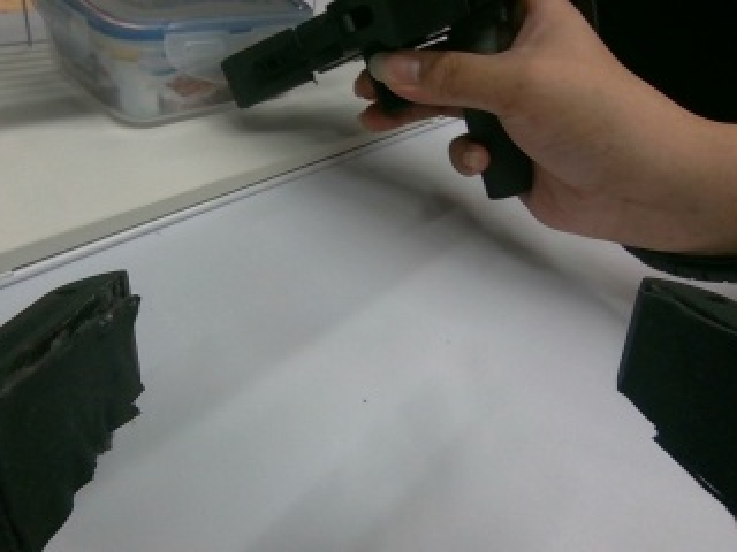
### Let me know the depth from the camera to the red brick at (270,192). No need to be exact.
I can't find the red brick in this picture.

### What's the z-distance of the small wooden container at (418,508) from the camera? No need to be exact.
I can't see the small wooden container here.

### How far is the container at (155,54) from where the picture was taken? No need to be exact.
22 centimeters

